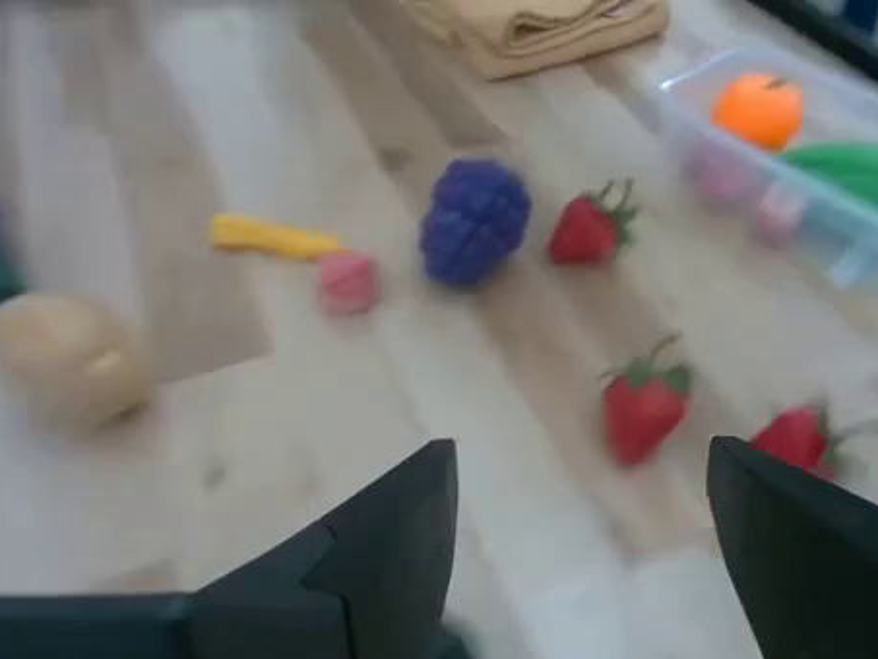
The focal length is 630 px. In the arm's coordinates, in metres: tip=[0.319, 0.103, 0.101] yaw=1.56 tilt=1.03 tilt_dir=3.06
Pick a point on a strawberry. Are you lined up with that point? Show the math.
Strawberry: pixel (590, 231)
Where the gripper would land, going straight down: (511, 643)
Gap right in the picture ≈ 0.035 m
Gap up in the picture ≈ 0.188 m
Picture right, in the arm's axes = (cos(yaw), sin(yaw)) = (cos(1.56), sin(1.56)) = (0.011, 1.000)
Picture up, in the arm's axes = (-sin(yaw), cos(yaw)) = (-1.000, 0.011)
Move = gap right × picture right + gap up × picture up = 0.035 × (0.011, 1.000) + 0.188 × (-1.000, 0.011) = (-0.188, 0.037) m
Goal = tip + move = (0.319, 0.103) + (-0.188, 0.037) = (0.131, 0.140) m
Length of the move = √((-0.188)² + 0.037²) = 0.192 m
Lined up (within 0.02 m)? 0.192 ≥ 0.02, so no
